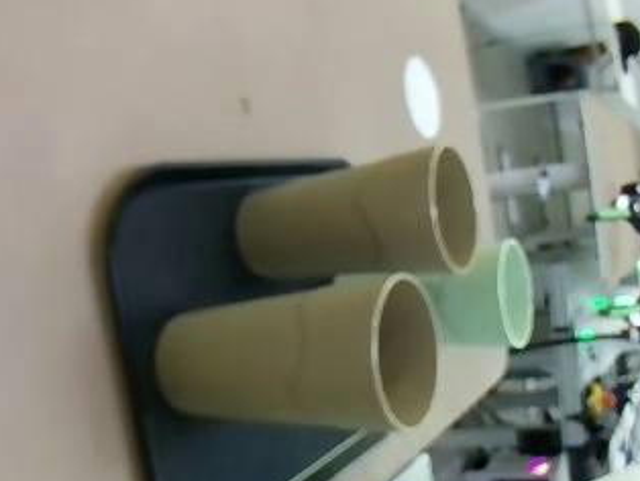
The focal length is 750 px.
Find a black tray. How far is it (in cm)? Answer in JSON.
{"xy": [225, 477], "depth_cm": 50.2}
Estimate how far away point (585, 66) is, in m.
4.032
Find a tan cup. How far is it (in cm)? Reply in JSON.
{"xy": [335, 355], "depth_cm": 37.2}
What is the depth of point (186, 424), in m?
0.472
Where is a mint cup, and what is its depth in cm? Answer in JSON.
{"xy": [484, 304], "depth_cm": 55.5}
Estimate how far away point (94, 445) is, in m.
0.405
